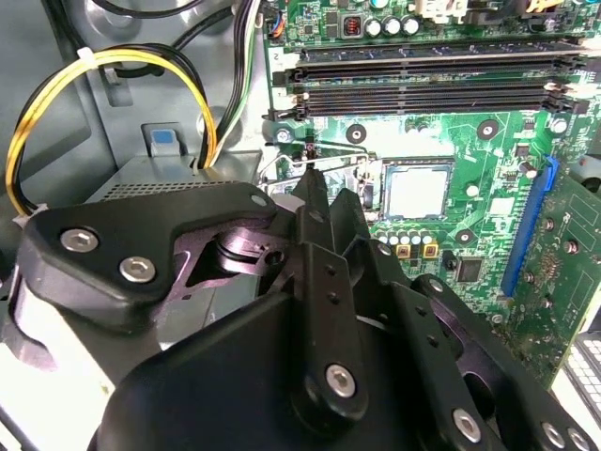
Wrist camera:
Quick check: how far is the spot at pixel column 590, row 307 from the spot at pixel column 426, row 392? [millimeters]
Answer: Around 168 mm.
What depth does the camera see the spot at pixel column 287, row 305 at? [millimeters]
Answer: Roughly 87 mm from the viewpoint.
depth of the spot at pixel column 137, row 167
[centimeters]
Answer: It's roughly 22.9 cm from the lens.
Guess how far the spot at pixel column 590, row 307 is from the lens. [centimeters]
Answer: 18.8 cm or so.
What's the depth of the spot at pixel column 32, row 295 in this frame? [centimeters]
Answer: About 7.1 cm from the camera.
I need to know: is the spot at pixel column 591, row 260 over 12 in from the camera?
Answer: no
